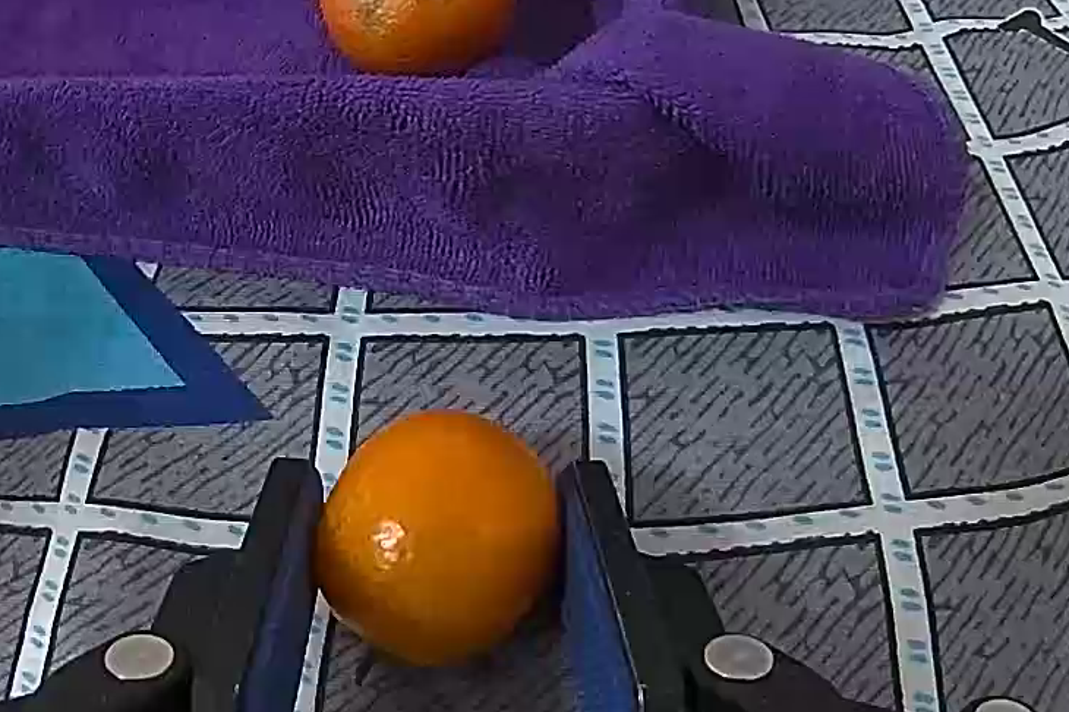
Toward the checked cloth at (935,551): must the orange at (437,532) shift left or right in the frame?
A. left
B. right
B

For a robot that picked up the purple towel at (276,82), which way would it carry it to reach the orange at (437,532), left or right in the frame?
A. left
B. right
B

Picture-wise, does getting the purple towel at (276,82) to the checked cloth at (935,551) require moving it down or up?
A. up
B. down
B

